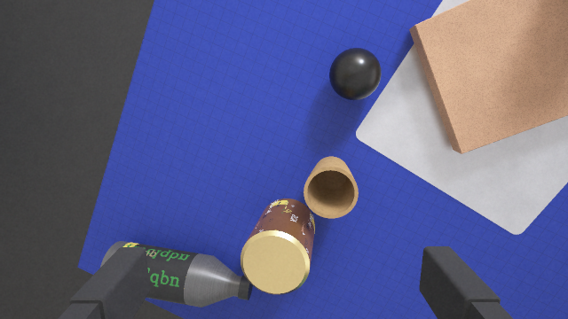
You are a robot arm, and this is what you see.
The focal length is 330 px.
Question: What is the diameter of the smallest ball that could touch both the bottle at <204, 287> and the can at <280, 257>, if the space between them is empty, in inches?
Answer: 1.7 in.

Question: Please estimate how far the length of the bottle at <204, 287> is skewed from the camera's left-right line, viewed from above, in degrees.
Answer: 5°.

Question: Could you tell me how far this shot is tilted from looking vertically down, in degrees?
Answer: 15°.

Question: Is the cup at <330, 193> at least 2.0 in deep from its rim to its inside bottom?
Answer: Yes.

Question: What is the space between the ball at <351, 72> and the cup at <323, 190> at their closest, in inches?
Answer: 2.8 in.

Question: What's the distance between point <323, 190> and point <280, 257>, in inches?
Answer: 4.4 in.

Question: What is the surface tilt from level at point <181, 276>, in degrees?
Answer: 34°.

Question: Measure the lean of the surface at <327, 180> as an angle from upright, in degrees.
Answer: 90°.

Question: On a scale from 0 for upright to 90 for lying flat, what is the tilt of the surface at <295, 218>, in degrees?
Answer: 0°.

